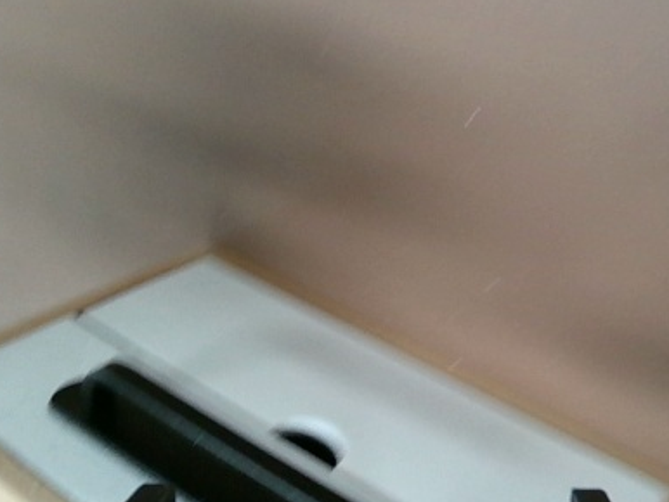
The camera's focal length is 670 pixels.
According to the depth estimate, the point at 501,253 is 0.348 m from the camera.
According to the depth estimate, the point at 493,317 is 0.363 m from the camera.
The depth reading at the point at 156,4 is 0.433 m.
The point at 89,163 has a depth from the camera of 0.522 m.
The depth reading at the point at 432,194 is 0.361 m.
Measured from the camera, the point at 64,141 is 0.529 m away.
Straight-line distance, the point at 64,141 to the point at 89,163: 0.027 m.
